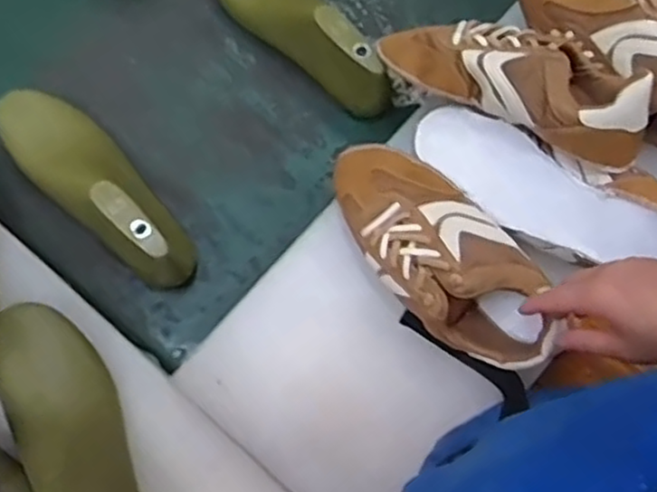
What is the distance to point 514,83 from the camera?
58.8 centimetres

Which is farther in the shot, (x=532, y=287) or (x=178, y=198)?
(x=178, y=198)

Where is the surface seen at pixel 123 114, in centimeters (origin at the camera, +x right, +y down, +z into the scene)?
(-21.3, -13.7, 72.9)

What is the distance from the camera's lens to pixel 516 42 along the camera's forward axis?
0.606 meters

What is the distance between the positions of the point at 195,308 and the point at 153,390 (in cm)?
9.6

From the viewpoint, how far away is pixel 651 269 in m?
0.466

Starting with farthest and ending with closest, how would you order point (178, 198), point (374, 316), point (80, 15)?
point (80, 15)
point (178, 198)
point (374, 316)

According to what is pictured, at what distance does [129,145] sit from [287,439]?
341 mm

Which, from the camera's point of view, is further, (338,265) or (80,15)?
(80,15)

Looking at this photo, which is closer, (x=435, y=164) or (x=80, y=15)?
(x=435, y=164)

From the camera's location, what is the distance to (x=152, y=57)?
29.40 inches

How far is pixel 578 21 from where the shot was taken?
2.093ft

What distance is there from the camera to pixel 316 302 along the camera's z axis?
1.984 ft

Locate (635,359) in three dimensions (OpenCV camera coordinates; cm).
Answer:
(20.0, 7.4, 45.6)

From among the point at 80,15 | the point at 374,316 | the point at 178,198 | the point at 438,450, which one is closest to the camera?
the point at 438,450

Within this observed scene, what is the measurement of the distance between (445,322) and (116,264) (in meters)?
0.320

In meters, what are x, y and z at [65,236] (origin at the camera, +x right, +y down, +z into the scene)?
(-0.257, -0.009, 0.687)

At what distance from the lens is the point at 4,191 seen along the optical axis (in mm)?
691

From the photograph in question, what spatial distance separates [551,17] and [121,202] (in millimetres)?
425

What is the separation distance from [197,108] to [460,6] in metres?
0.307

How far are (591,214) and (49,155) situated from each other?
1.647 ft

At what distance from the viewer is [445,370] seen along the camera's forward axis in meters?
0.600

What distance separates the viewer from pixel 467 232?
58.5cm
